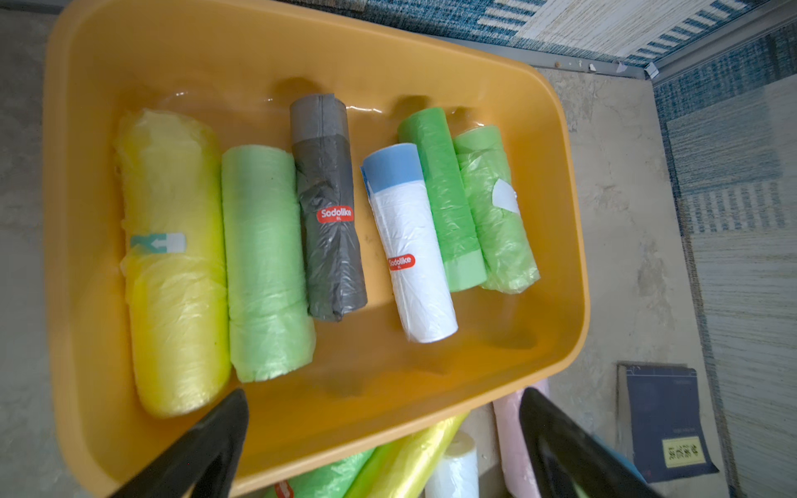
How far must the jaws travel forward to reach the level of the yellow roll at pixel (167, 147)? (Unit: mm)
about 96 millimeters
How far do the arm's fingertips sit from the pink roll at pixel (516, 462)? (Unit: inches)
about 9.5 inches
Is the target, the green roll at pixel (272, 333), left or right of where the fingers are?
left
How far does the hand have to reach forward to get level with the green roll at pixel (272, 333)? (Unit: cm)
about 6.1 centimeters
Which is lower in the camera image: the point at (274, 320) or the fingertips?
the fingertips
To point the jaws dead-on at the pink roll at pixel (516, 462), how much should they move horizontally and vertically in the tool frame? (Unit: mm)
120 millimeters to the right, 195 millimeters down
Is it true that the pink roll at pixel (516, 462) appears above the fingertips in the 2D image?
no
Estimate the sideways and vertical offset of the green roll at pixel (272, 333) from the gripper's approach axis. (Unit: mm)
66 millimeters to the left, 31 millimeters down
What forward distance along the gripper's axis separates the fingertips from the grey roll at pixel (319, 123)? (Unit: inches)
about 5.5 inches
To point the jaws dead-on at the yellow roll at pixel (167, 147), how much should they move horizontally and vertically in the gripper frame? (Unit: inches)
4.7 inches to the left, 2.4 inches up
